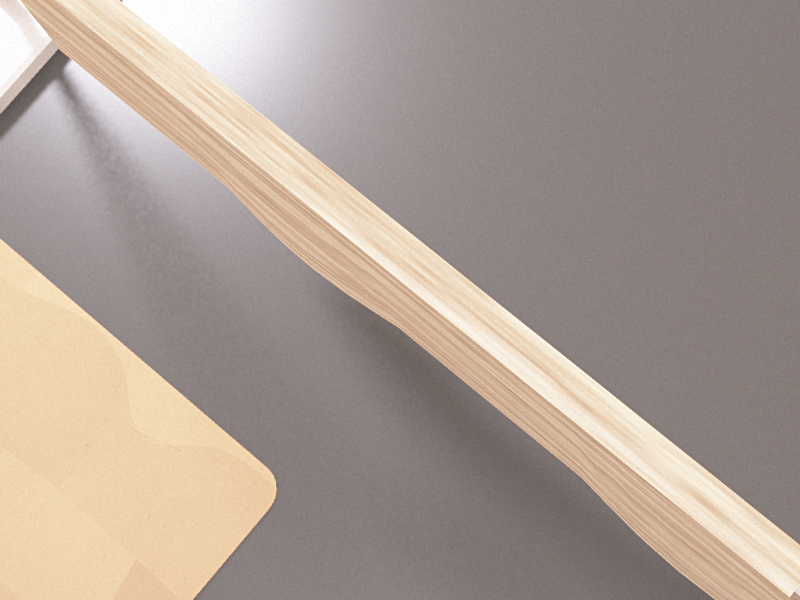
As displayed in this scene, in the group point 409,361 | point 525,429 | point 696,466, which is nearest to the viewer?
point 696,466

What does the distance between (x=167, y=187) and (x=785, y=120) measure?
9.37 inches

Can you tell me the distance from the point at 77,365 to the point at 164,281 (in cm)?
4.6

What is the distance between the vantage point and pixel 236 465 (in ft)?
2.534

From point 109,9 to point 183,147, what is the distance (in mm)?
86

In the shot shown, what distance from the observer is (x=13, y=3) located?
0.815 m

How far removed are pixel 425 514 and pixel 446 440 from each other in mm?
28

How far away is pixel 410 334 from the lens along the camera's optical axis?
2.015 feet

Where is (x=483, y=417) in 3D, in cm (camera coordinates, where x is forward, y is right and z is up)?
(75.7, 3.0, -4.3)

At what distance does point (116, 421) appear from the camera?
788 mm

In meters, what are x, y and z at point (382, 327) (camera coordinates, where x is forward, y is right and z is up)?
(0.776, -0.007, -0.010)

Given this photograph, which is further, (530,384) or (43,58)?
(43,58)

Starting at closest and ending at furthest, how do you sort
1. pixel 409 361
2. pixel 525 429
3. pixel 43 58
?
pixel 525 429 < pixel 409 361 < pixel 43 58

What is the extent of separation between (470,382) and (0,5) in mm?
306

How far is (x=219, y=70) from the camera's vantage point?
82.1 centimetres

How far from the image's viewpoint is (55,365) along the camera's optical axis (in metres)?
0.800

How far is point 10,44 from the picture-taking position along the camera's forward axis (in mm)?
830

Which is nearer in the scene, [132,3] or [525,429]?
[525,429]

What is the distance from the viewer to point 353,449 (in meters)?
0.765

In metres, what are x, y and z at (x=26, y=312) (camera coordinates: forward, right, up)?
(0.809, -0.145, -0.005)

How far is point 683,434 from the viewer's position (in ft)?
2.427

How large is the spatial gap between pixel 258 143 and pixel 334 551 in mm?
249

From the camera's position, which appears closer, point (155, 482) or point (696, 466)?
point (696, 466)
